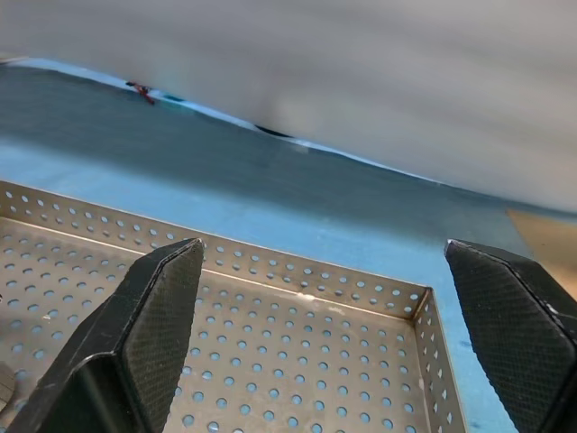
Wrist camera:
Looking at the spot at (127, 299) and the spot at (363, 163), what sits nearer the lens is the spot at (127, 299).
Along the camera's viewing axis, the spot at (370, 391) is 9.5 inches out.
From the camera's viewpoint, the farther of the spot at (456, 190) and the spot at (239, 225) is the spot at (456, 190).
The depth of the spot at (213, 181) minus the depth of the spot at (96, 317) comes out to 14.5 inches.
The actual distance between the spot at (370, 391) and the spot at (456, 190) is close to 15.5 inches.
